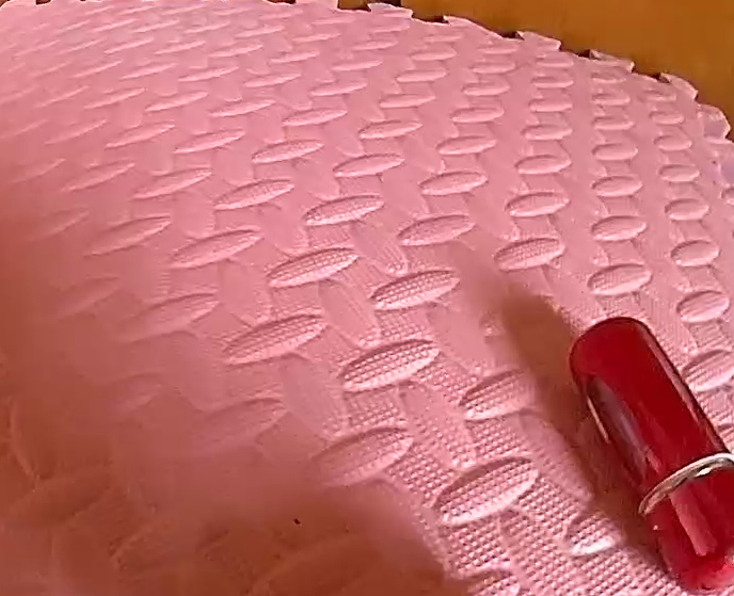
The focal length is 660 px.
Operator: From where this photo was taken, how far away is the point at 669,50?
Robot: 360 mm
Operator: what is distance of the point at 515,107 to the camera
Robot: 294 mm
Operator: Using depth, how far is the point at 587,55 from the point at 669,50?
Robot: 52 mm
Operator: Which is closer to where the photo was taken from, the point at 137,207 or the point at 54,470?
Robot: the point at 54,470
